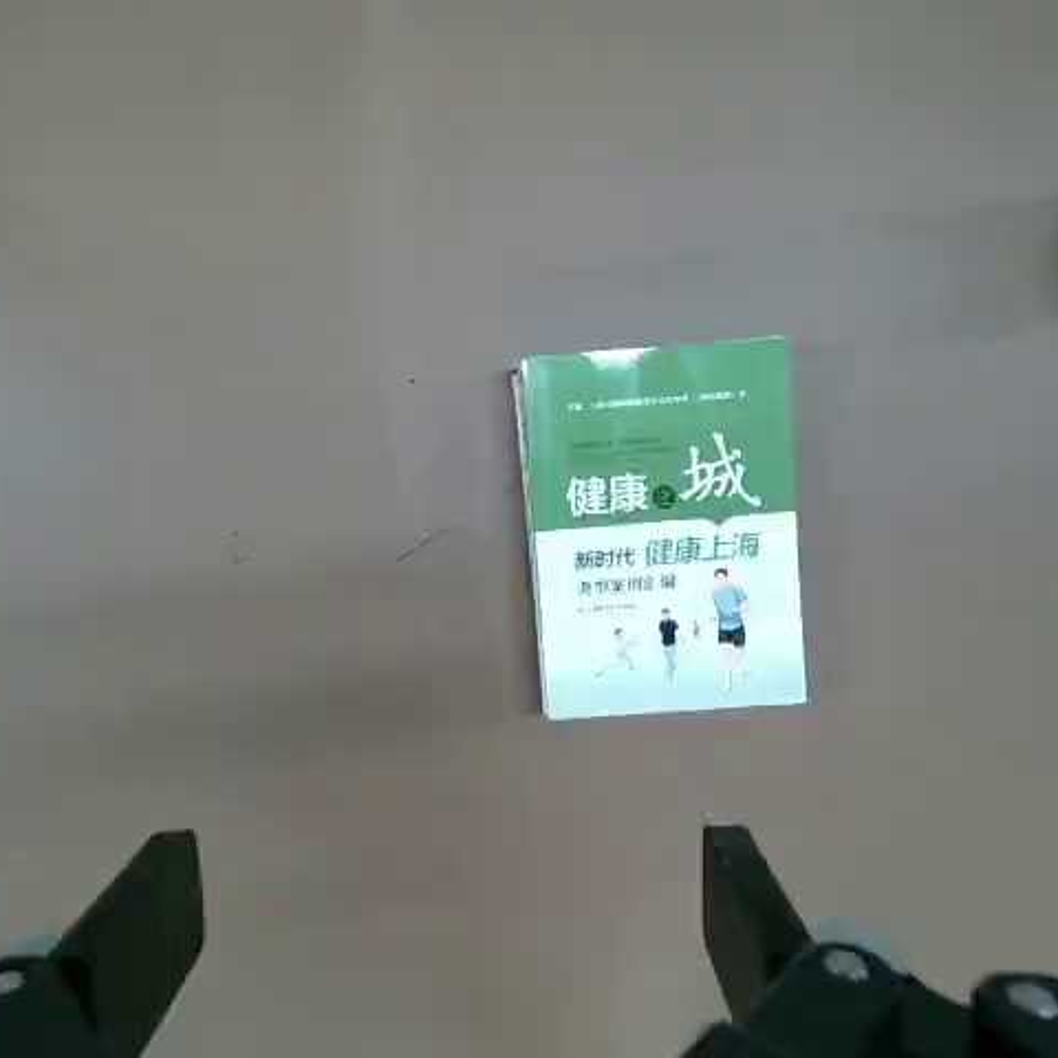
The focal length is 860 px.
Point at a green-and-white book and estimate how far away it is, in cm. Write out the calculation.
Location: (666, 530)
Edge pixels: (650, 347), (673, 712)
Apparent span = √((673 − 650)² + (712 − 347)²) = 366 px
True span ≈ 24.0 cm
Depth = focal length × true span / apparent span = 860 × 24.0 / 366 = 56.4 cm
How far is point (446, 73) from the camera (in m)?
0.57
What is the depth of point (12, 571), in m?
0.60
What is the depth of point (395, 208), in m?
0.58
